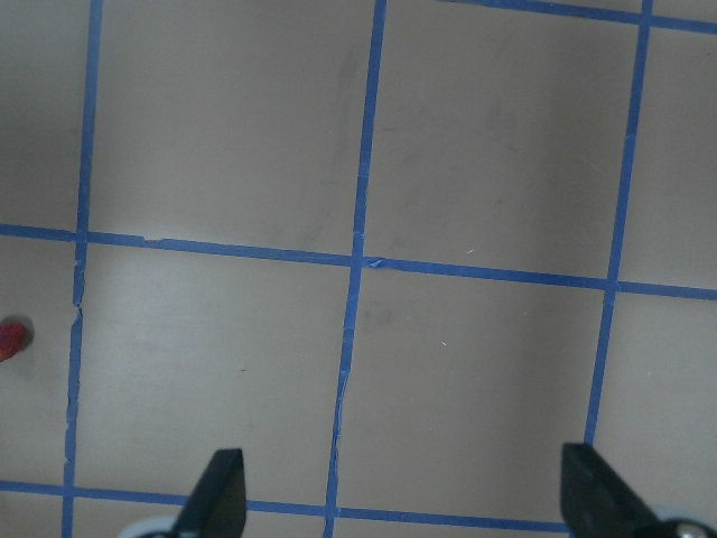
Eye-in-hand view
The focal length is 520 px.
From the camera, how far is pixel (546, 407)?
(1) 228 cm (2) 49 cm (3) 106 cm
2
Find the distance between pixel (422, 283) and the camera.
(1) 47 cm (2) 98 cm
1
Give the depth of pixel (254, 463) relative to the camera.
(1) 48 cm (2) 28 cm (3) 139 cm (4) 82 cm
1
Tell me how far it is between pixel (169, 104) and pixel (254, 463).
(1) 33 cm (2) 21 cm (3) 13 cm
1
